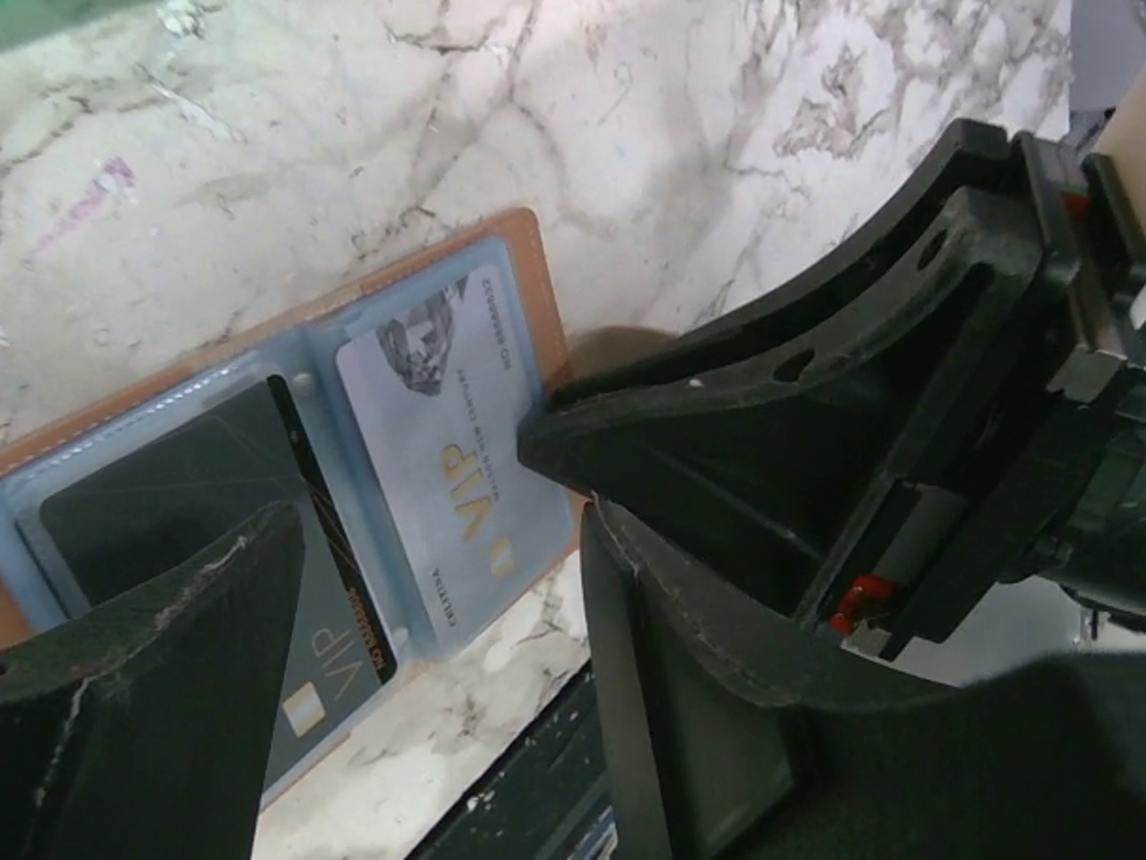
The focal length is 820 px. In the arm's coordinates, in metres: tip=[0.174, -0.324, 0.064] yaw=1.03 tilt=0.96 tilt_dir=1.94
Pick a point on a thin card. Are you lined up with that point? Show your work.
Thin card: at (439, 384)
Going straight down, the gripper lands at: (320, 478)
Offset right in the image ≈ 0.031 m
Offset up in the image ≈ 0.019 m
Image right, in the arm's axes = (cos(yaw), sin(yaw)) = (cos(1.03), sin(1.03)) = (0.515, 0.857)
Image up, in the arm's axes = (-sin(yaw), cos(yaw)) = (-0.857, 0.515)
Move = offset right × image right + offset up × image up = 0.031 × (0.515, 0.857) + 0.019 × (-0.857, 0.515) = (0.000, 0.036) m
Target = tip + move = (0.174, -0.324) + (0.000, 0.036) = (0.174, -0.288) m
Distance to move = √(0.000² + 0.036²) = 0.036 m
Lined up (within 0.02 m)? 0.036 ≥ 0.02, so no
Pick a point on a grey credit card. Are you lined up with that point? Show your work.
Grey credit card: at (174, 493)
Going straight down, the gripper lands at: (320, 478)
Offset right in the image ≈ -0.034 m
Offset up in the image ≈ 0.002 m
Image right, in the arm's axes = (cos(yaw), sin(yaw)) = (cos(1.03), sin(1.03)) = (0.515, 0.857)
Image up, in the arm's axes = (-sin(yaw), cos(yaw)) = (-0.857, 0.515)
Move = offset right × image right + offset up × image up = -0.034 × (0.515, 0.857) + 0.002 × (-0.857, 0.515) = (-0.019, -0.028) m
Target = tip + move = (0.174, -0.324) + (-0.019, -0.028) = (0.155, -0.352) m
Distance to move = √((-0.019)² + (-0.028)²) = 0.034 m
Lined up (within 0.02 m)? 0.034 ≥ 0.02, so no
